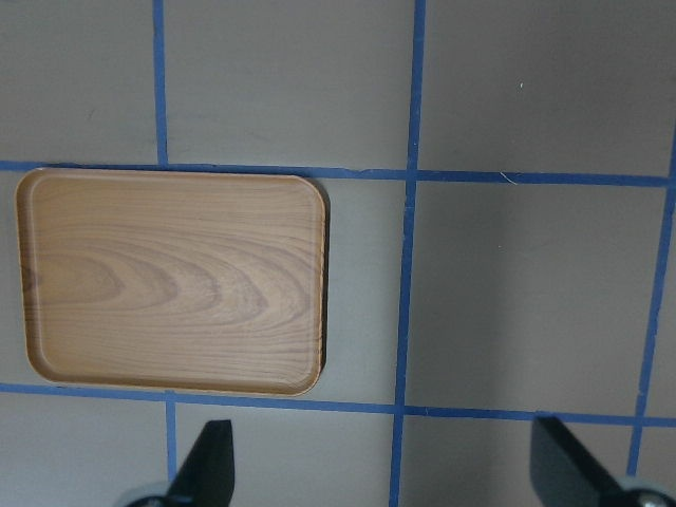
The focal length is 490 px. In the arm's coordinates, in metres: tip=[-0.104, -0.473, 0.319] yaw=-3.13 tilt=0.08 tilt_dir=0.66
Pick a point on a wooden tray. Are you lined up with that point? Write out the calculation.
Wooden tray: at (167, 279)
Going straight down, the gripper lands at: (375, 262)
Gap right in the image ≈ -0.209 m
Gap up in the image ≈ -0.017 m
Image right, in the arm's axes = (cos(yaw), sin(yaw)) = (cos(-3.13), sin(-3.13)) = (-1.000, -0.012)
Image up, in the arm's axes = (-sin(yaw), cos(yaw)) = (0.012, -1.000)
Move = gap right * image right + gap up * image up = -0.209 * (-1.000, -0.012) + (-0.017) * (0.012, -1.000) = (0.209, 0.020) m
Target = tip + move = (-0.104, -0.473) + (0.209, 0.020) = (0.105, -0.453) m
Distance to move = sqrt(0.209^2 + 0.020^2) = 0.210 m
Lined up (within 0.02 m)? 0.210 >= 0.02, so no
